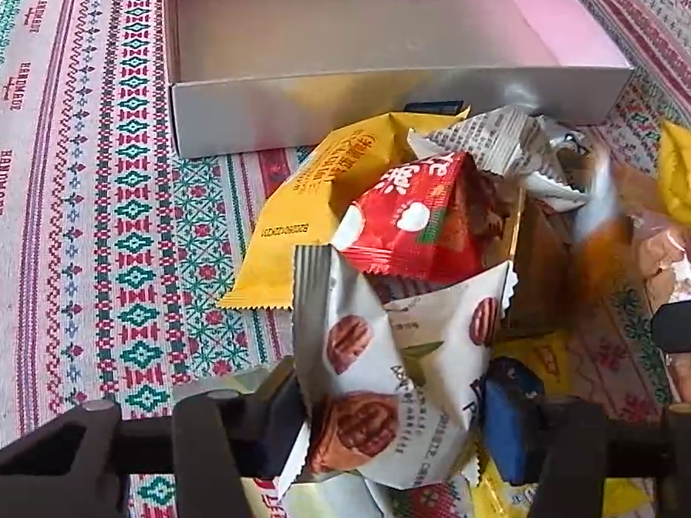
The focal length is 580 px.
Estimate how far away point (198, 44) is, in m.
0.30
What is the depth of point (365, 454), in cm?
13.0
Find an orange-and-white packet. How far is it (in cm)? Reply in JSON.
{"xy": [601, 213], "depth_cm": 22.2}
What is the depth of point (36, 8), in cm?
30.1
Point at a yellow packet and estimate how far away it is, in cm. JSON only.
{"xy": [299, 205], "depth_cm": 20.9}
